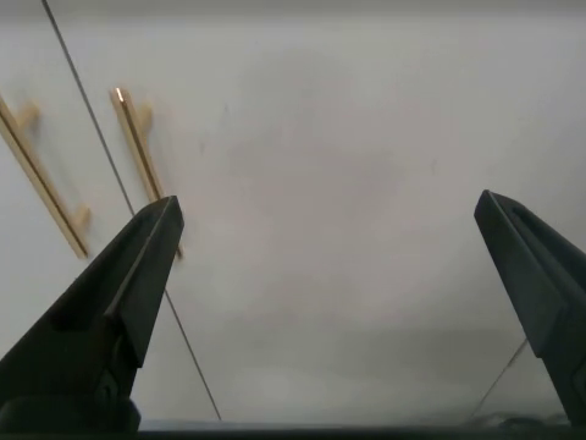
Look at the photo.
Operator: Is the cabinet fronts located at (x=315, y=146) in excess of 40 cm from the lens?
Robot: no
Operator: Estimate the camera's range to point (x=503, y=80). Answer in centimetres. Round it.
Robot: It's roughly 22 cm from the lens.
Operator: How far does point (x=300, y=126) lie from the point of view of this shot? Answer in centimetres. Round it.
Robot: Somewhere near 25 cm.
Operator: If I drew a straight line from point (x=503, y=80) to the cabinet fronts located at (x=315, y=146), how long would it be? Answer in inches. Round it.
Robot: roughly 5 in
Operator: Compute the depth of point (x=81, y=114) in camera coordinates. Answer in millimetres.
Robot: Depth: 246 mm.
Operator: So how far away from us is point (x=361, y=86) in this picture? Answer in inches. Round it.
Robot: Maybe 9 in.
